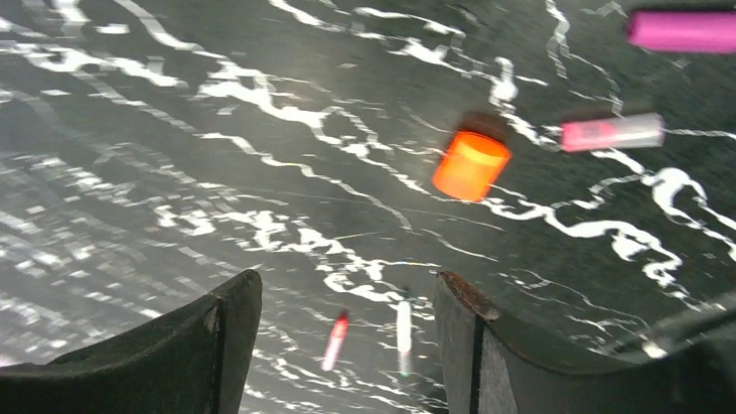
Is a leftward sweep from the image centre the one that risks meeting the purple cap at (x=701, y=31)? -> no
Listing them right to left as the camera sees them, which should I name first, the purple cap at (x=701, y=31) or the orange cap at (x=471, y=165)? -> the purple cap
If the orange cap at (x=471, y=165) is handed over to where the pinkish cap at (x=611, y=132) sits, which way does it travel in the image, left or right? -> right
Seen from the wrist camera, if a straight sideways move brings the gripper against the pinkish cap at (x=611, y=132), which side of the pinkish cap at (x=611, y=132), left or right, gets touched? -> left
